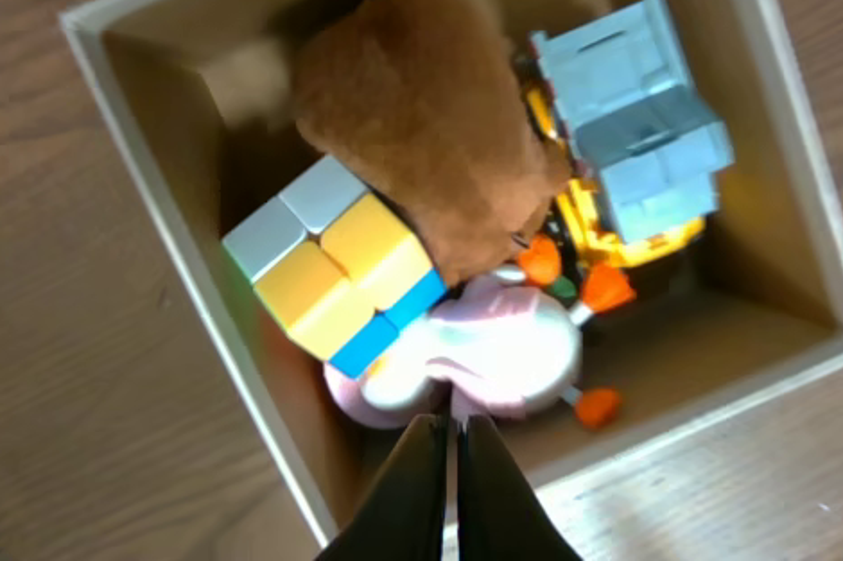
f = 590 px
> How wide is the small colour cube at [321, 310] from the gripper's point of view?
34 millimeters
